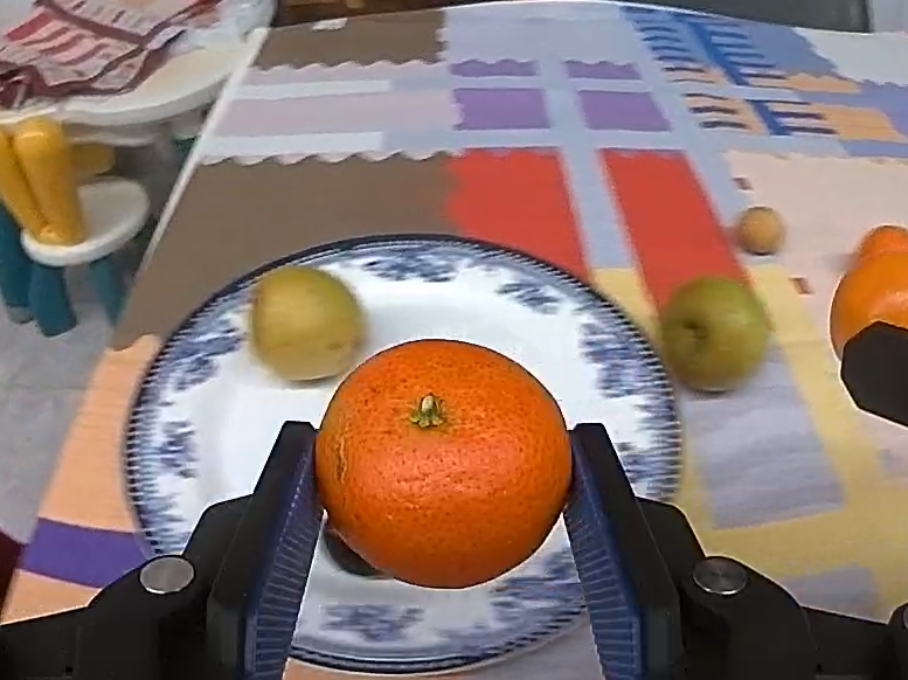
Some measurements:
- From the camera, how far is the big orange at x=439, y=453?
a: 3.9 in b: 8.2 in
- a
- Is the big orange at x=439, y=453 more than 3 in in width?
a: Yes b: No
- b
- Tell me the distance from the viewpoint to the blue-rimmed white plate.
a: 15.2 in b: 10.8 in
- b
